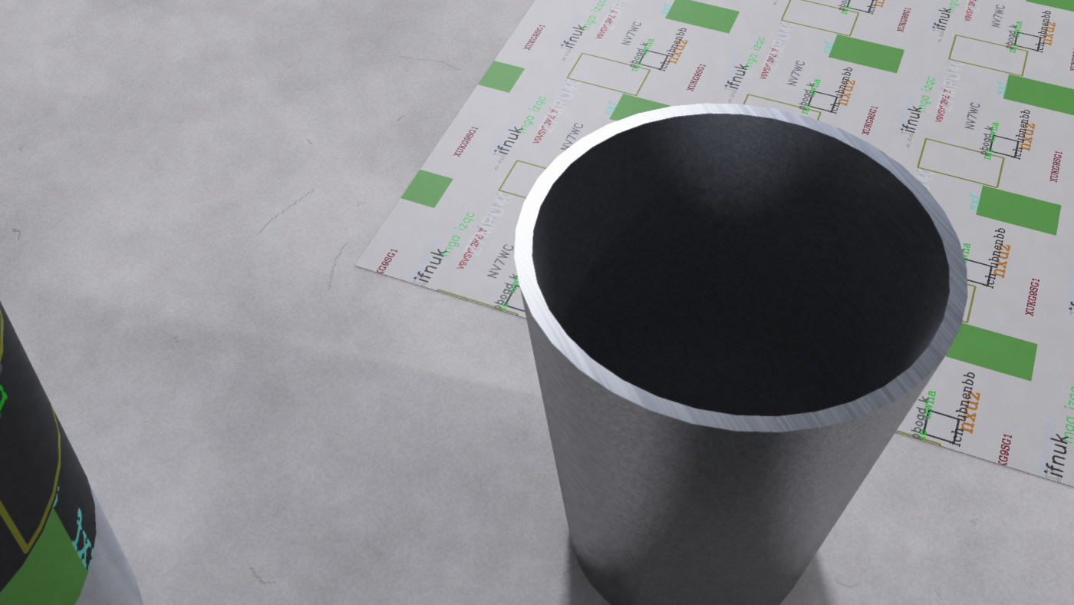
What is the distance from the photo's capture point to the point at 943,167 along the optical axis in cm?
36.4

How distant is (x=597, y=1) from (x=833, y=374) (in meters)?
0.20

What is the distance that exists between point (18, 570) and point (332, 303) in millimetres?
135

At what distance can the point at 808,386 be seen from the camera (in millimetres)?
269

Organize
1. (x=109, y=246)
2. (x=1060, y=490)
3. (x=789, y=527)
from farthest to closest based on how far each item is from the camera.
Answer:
(x=109, y=246), (x=1060, y=490), (x=789, y=527)

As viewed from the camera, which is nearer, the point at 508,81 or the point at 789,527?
the point at 789,527

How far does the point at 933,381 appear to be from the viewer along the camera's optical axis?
312 millimetres

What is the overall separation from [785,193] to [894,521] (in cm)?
8.8

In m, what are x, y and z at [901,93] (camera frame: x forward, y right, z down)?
(0.387, 0.115, -0.066)

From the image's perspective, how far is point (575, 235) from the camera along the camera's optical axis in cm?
24.0

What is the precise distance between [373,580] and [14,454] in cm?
9.7

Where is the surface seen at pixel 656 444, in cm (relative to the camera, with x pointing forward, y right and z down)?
(20.0, 1.9, 2.3)

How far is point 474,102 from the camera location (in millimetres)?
383

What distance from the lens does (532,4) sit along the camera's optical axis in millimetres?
417

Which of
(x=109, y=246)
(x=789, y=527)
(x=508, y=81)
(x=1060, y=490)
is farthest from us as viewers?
(x=508, y=81)

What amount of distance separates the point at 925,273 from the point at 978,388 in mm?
101

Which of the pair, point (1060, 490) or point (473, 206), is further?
point (473, 206)

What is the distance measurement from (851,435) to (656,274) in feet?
0.25

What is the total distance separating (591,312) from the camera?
25.8cm

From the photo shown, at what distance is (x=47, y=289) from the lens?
332mm

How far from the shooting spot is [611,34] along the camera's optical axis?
1.334ft

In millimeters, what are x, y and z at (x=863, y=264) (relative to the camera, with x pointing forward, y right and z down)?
(242, 64, -7)
